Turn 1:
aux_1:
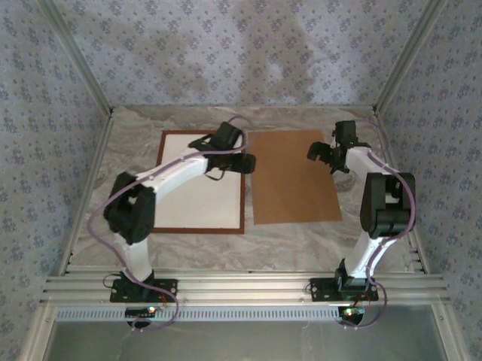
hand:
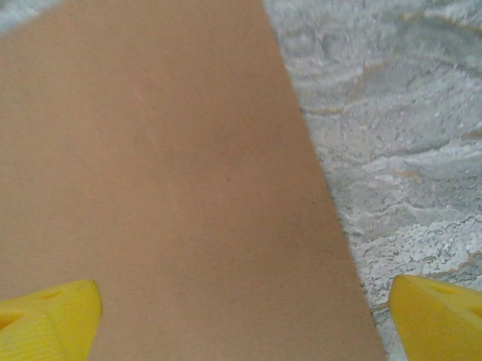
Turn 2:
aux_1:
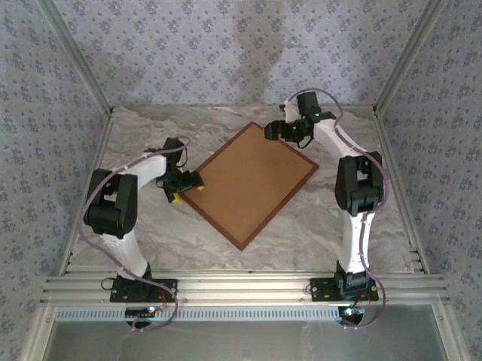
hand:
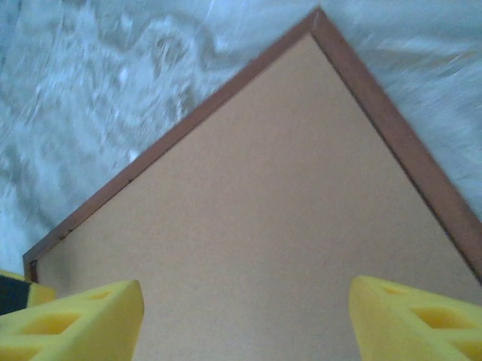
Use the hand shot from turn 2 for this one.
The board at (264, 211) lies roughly 13 cm from the fingertips.
